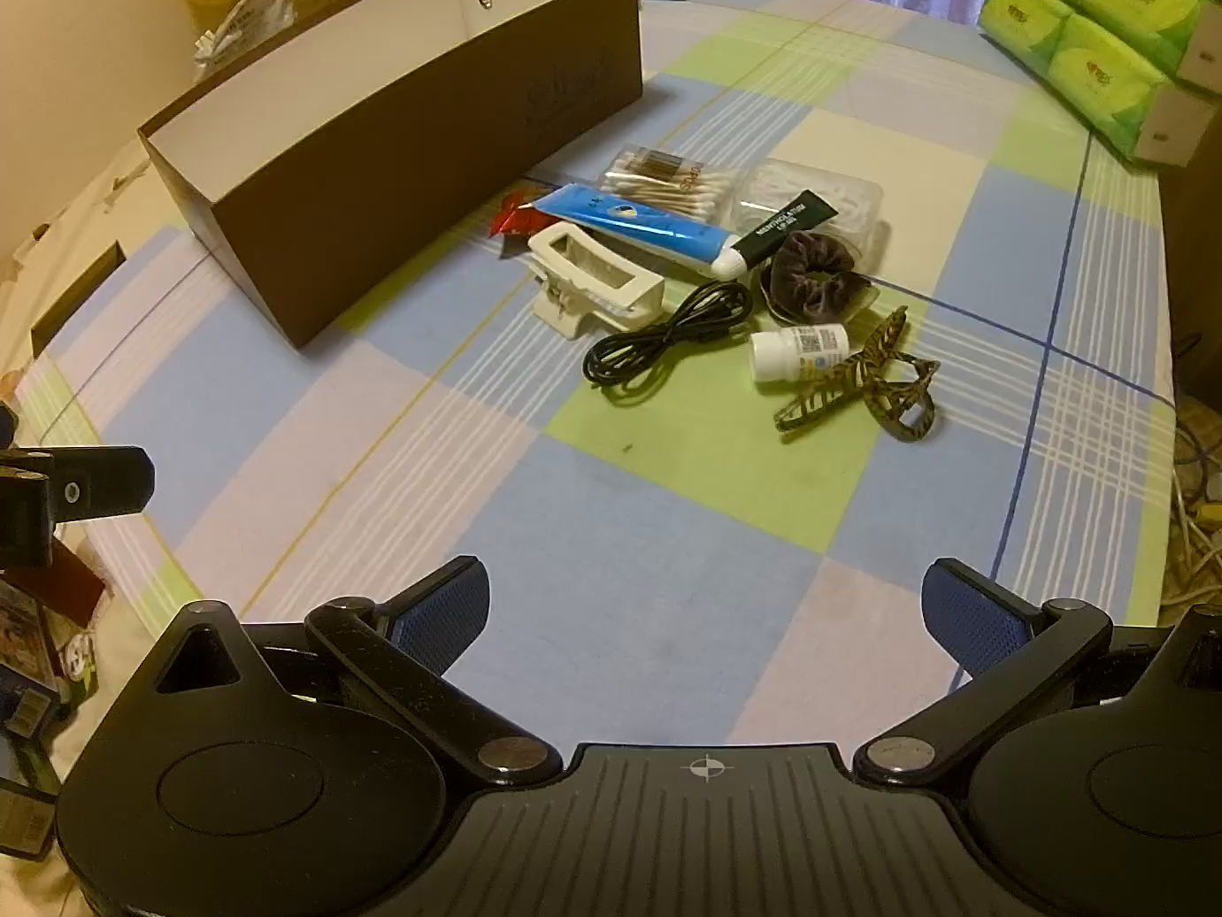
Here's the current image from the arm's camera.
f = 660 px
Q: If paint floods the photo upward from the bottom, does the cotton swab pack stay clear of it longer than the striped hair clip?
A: Yes.
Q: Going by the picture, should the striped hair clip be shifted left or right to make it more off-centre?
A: Right.
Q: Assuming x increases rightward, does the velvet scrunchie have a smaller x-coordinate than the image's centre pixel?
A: No.
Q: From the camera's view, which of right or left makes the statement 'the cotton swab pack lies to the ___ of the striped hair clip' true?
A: Left.
